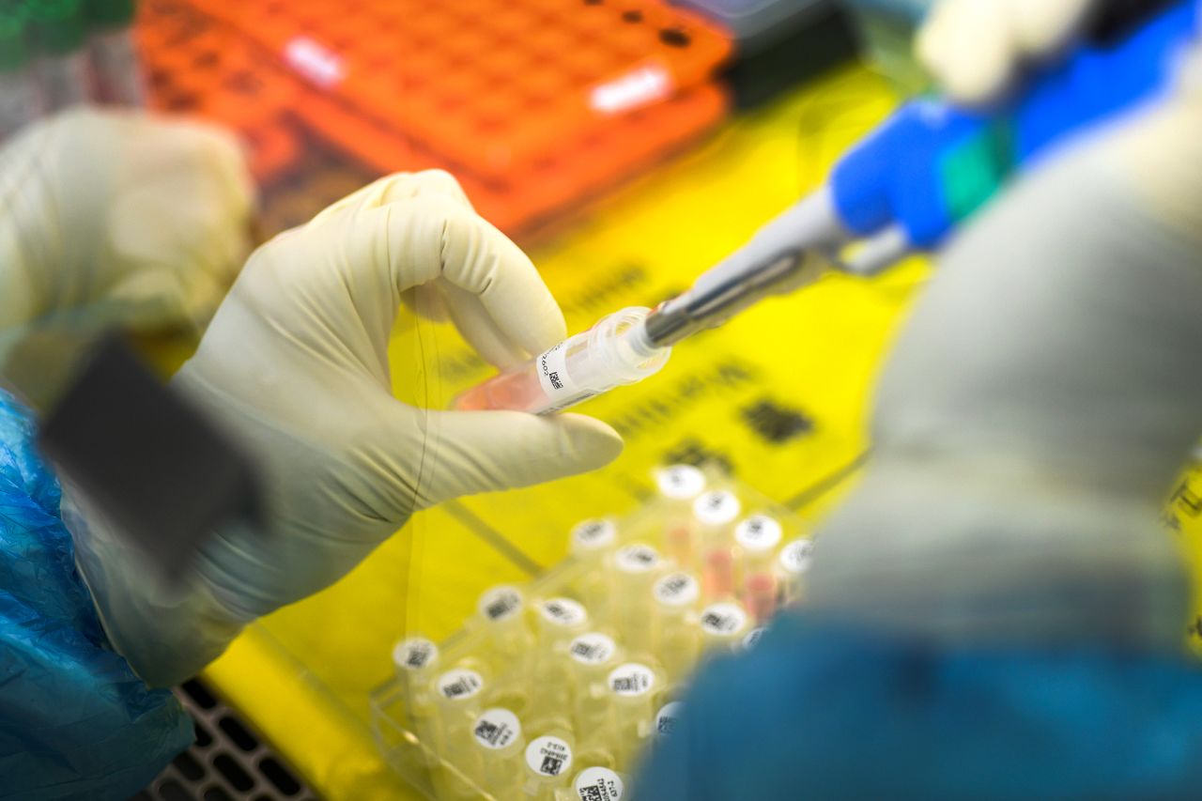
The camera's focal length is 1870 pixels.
<question>What's the camera's distance to the white latex glove near (343, 412) in cm? Leave out the unit.</question>
<answer>40.9</answer>
<question>What's the camera's distance to the vial tray in cm? Leave out the unit.</question>
<answer>47.5</answer>
<question>What's the camera's distance to the sample tube near (574, 369) in cm? Leave out the unit.</question>
<answer>41.6</answer>
<question>What's the camera's distance to the pink liquid sample near (506, 393) in cm? Leave out the unit.</question>
<answer>43.4</answer>
<question>What's the camera's distance to point (775, 454) in cm? Leave out the unit.</question>
<answer>58.9</answer>
<question>What's the camera's distance to point (785, 441) in cm? Leave out the unit.</question>
<answer>59.4</answer>
<question>Could you work out the distance between the sample tube near (574, 369) and the pink liquid sample near (506, 393) in cm? Leave out the unit.</question>
<answer>2.4</answer>
<question>Which has more distance from the camera: point (1067, 413) or point (670, 507)?</question>
<answer>point (670, 507)</answer>
